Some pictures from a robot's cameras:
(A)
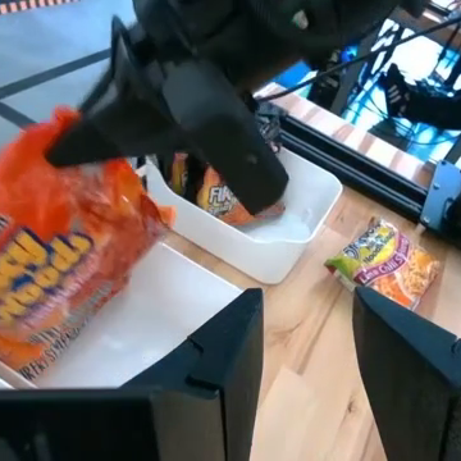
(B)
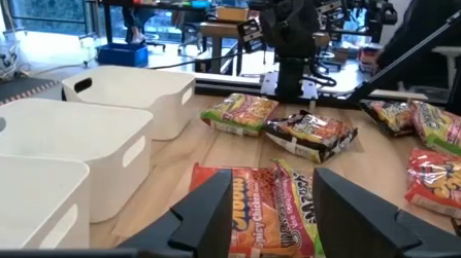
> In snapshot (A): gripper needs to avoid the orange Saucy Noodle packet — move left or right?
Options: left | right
right
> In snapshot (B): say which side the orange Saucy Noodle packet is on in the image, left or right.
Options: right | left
right
